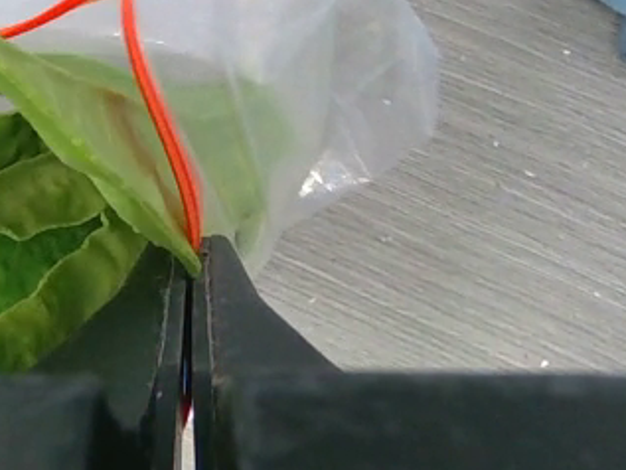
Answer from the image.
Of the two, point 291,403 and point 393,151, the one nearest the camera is point 291,403.
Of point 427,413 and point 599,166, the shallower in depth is point 427,413.
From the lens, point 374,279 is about 398 mm away.
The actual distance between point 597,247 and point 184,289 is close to 323 mm.
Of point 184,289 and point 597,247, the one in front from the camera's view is point 184,289.
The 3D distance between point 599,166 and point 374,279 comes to 122 mm.
